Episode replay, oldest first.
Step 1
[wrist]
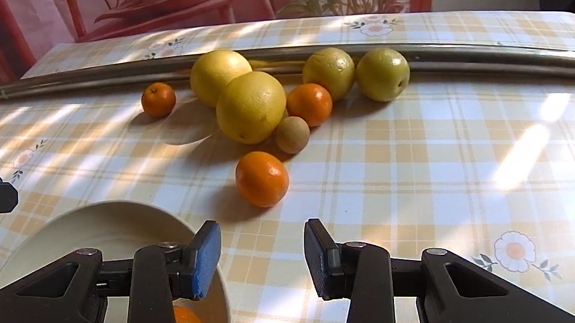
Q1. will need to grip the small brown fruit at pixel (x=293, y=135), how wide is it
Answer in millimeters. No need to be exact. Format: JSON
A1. {"estimate_mm": 30}

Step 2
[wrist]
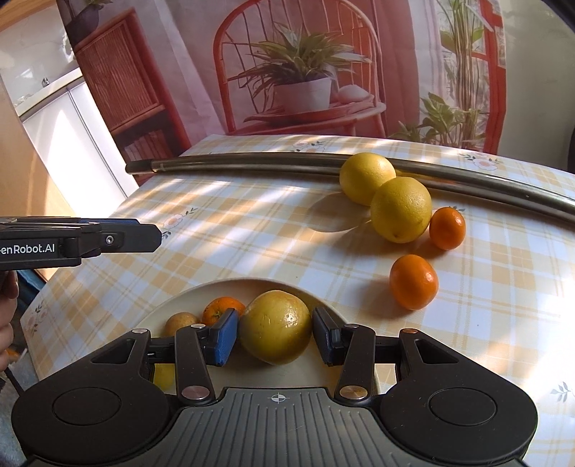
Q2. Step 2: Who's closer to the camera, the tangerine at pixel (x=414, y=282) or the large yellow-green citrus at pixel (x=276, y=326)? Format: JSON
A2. {"estimate": "large yellow-green citrus"}

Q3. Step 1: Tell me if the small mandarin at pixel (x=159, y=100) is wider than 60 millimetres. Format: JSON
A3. {"estimate": false}

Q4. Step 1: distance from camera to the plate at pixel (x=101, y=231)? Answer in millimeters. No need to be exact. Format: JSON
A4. {"estimate_mm": 253}

